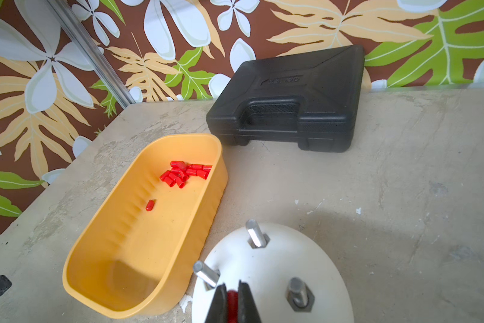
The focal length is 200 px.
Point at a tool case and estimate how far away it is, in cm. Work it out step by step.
Pixel: (290, 98)
Endpoints: (224, 89), (358, 99)
Size in pixels = sqrt((358 - 224)^2 + (99 - 89)^2) = 134 px
Actual size ≈ 22.5 cm
Distance from the camera = focal length * actual size / size in pixels = 200 * 22.5 / 134 = 33.6 cm
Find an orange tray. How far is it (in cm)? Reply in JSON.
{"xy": [135, 252], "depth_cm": 31.0}
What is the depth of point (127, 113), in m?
0.652
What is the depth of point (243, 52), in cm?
44.0
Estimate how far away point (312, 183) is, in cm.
28.4
